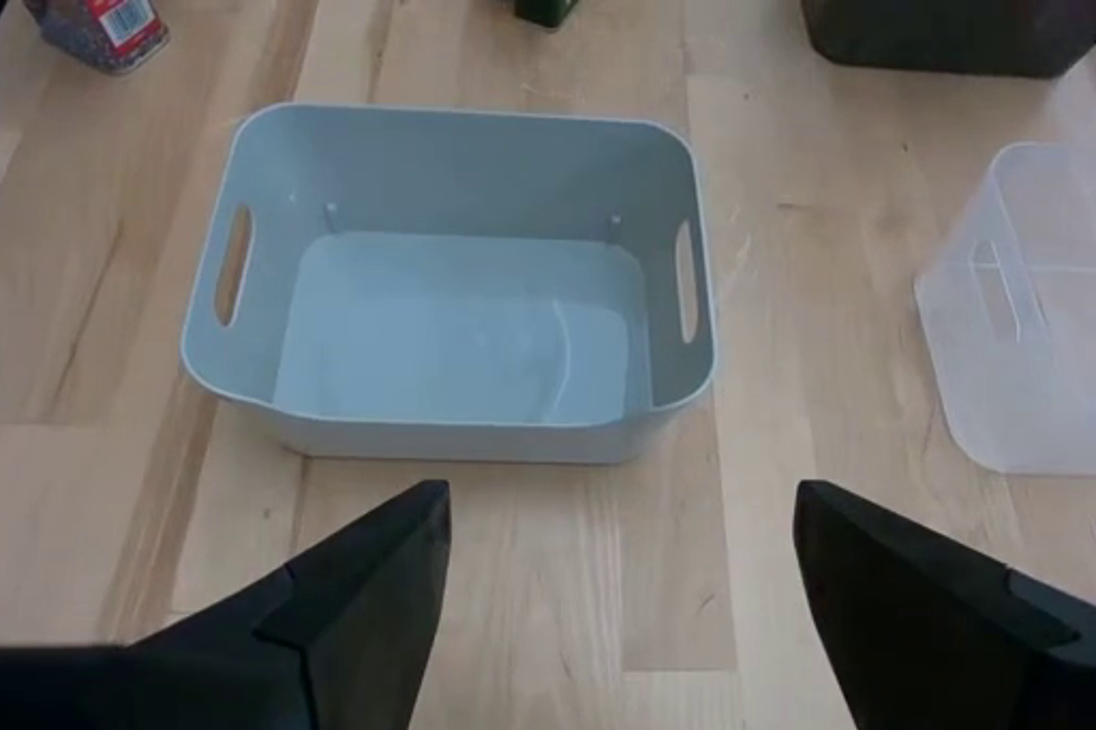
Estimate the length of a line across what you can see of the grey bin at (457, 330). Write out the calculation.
Real span ≈ 15.0 cm
Edges: (443, 458), (459, 112)
Span in pixels = √((459 - 443)² + (458 - 112)²) = 346 px
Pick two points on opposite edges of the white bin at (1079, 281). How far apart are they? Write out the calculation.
Real span ≈ 15.2 cm
Edges: (1077, 148), (1077, 474)
Span in pixels = 474 - 148 = 326 px
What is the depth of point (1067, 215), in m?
0.356
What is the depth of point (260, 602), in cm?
6.6
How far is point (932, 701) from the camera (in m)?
0.073
